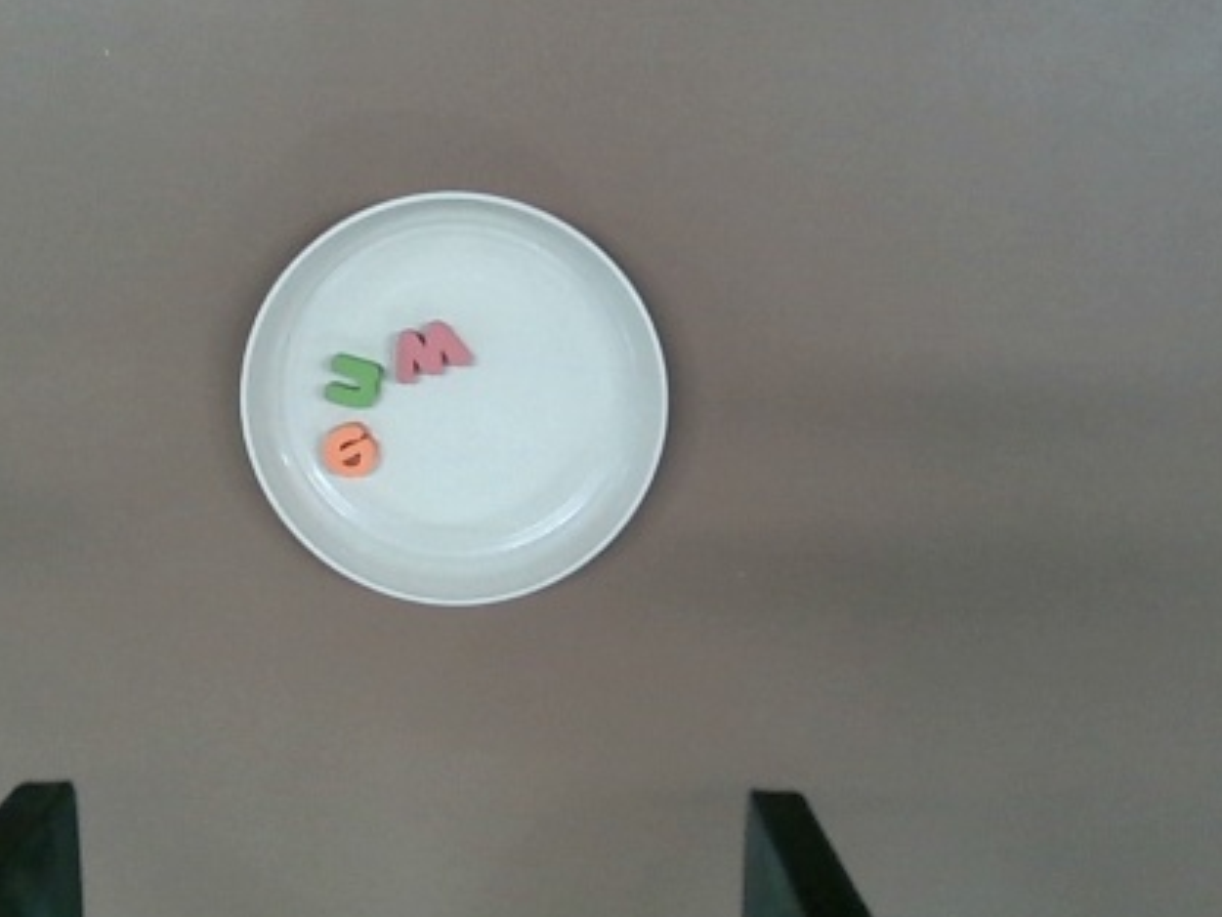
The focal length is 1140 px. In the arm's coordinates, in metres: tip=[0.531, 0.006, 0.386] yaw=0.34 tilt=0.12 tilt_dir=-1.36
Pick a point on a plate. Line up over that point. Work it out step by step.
Plate: pixel (479, 443)
Spot straight below the gripper: (477, 341)
Offset right in the picture ≈ -0.001 m
Offset up in the picture ≈ -0.051 m
Picture right, in the arm's axes = (cos(yaw), sin(yaw)) = (cos(0.34), sin(0.34)) = (0.943, 0.333)
Picture up, in the arm's axes = (-sin(yaw), cos(yaw)) = (-0.333, 0.943)
Move = offset right × picture right + offset up × picture up = -0.001 × (0.943, 0.333) + (-0.051) × (-0.333, 0.943) = (0.016, -0.048) m
Target = tip + move = (0.531, 0.006) + (0.016, -0.048) = (0.547, -0.042) m
Length of the move = √(0.016² + (-0.048)²) = 0.051 m
Already lined up (within 0.02 m)? 0.051 ≥ 0.02, so no
